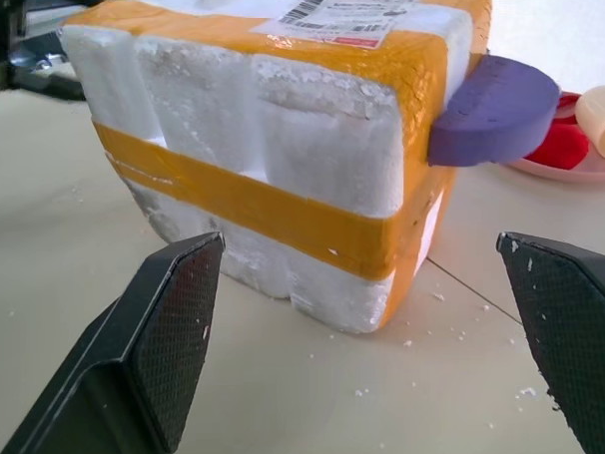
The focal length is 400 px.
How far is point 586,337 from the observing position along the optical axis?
0.069m

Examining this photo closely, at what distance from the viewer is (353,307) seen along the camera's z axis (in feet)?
0.861

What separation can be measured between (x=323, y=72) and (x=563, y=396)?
4.61 inches

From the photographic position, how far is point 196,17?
19.5 centimetres

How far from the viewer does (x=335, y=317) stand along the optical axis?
11.19 inches

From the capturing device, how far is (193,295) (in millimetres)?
80

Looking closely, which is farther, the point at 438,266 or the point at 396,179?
the point at 438,266

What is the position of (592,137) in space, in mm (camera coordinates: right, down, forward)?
(320, -99, 428)

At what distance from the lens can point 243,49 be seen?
0.157m

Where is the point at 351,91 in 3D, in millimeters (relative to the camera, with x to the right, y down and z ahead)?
(17, -48, 138)

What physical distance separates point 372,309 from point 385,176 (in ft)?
0.411

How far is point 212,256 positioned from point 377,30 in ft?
0.405

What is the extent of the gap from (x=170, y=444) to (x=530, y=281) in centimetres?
8.1

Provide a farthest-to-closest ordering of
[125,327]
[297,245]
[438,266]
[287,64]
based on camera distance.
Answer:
[438,266] > [297,245] > [287,64] > [125,327]

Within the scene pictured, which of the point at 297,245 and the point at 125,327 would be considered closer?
the point at 125,327

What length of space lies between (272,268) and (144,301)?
0.217 m

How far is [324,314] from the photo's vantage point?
0.943 ft

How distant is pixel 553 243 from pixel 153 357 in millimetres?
84

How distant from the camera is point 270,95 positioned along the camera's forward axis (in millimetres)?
159

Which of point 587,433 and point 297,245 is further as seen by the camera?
point 297,245

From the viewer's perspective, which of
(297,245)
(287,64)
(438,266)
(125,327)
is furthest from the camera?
(438,266)

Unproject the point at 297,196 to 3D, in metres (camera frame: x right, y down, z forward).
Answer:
(-0.003, -0.016, 0.198)

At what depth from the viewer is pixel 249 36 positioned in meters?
0.165
